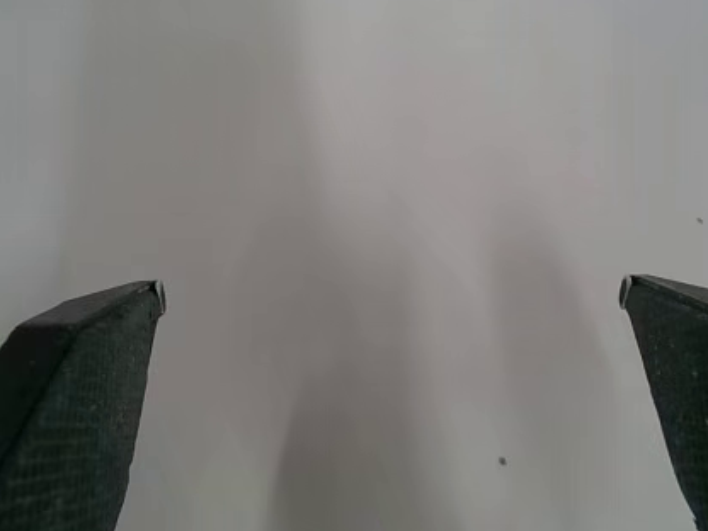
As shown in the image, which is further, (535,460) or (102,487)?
(535,460)

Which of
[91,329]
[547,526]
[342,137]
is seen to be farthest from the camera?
[342,137]

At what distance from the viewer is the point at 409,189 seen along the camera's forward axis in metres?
0.157

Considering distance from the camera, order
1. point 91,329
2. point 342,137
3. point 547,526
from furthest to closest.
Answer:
1. point 342,137
2. point 547,526
3. point 91,329

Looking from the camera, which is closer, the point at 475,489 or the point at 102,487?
the point at 102,487

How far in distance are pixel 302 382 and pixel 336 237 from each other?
0.034 meters

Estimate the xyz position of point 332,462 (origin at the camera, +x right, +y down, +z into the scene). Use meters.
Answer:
(-0.004, 0.038, 0.129)

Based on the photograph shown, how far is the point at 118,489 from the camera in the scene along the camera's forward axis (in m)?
0.084

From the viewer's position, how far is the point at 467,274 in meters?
0.146

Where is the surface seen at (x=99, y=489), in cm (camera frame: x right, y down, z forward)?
(-2.9, 2.6, 7.8)

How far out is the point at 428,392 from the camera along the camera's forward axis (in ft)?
0.444

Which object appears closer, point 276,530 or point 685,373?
point 685,373

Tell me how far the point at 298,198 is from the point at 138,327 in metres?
0.068

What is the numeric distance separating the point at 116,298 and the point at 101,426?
0.70 inches

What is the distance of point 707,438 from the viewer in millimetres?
79

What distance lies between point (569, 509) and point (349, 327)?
55 mm

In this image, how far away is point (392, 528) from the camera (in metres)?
0.124

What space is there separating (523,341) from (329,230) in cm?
4.9

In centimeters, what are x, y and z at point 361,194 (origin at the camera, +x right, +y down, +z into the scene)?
(0.2, -1.6, 15.6)

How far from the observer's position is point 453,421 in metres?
0.132

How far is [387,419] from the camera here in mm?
133

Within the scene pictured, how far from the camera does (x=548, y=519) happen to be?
0.122 meters

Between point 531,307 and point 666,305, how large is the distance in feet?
0.171
